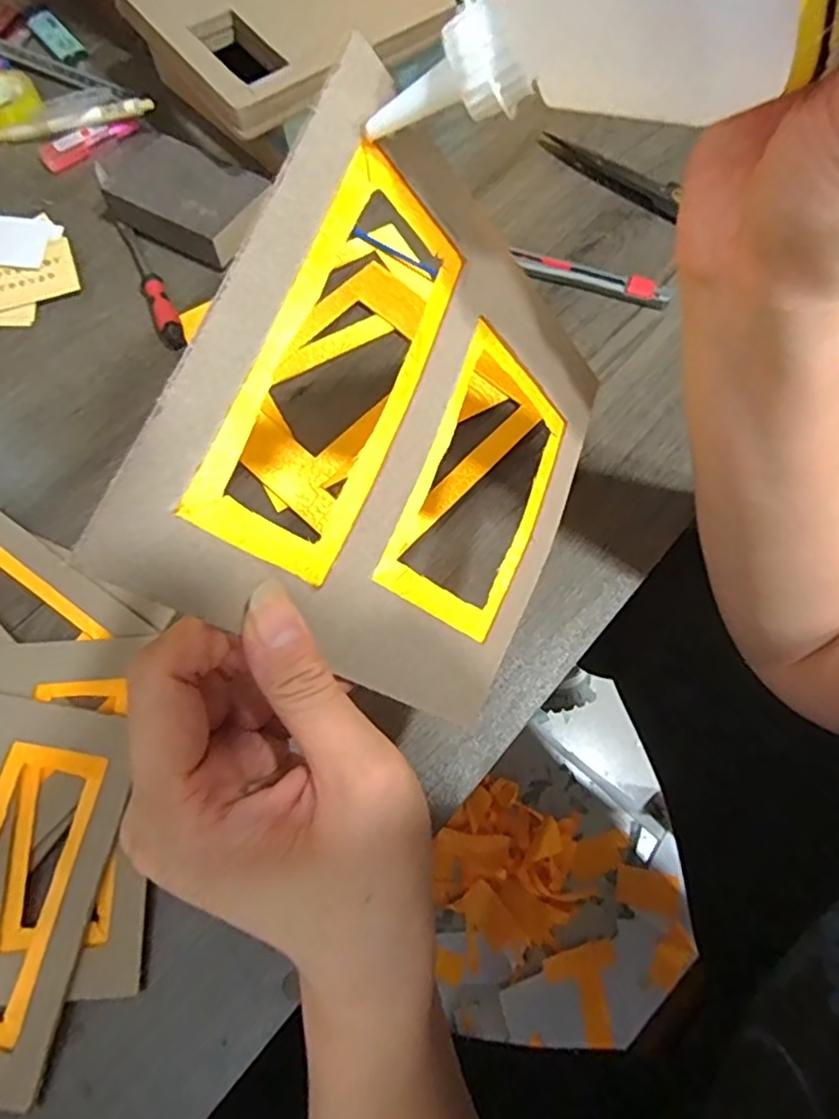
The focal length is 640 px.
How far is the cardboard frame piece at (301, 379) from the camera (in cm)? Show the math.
Edges: (372, 48), (83, 572)
True size across the line of sight ≈ 20.6 cm
Apparent size = √((372 − 83)² + (572 − 48)²) = 598 px
Depth = focal length × true size / apparent size = 640 × 20.6 / 598 = 22.0 cm
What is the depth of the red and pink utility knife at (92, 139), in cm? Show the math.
Edges: (42, 164), (138, 120)
True size across the line of sight ≈ 8.1 cm
Apparent size = √((138 − 42)² + (164 − 120)²) = 106 px
Depth = focal length × true size / apparent size = 640 × 8.1 / 106 = 48.9 cm
